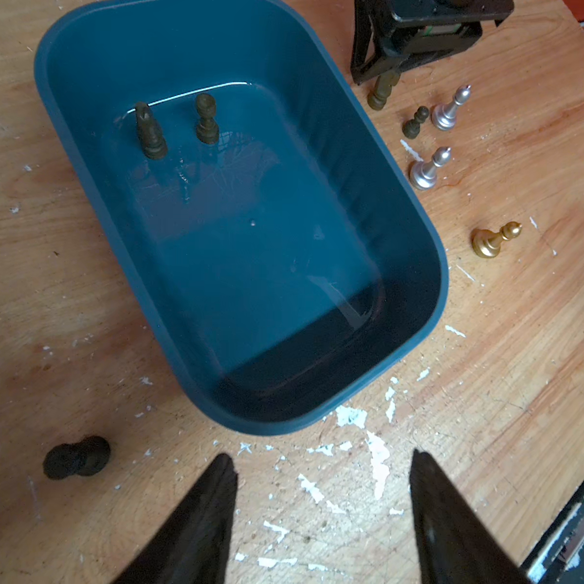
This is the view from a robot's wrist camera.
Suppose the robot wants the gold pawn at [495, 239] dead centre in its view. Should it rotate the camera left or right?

right

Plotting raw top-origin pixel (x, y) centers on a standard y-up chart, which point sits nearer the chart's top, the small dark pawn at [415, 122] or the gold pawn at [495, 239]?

the gold pawn

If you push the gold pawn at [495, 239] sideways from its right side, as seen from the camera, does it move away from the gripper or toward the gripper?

toward the gripper

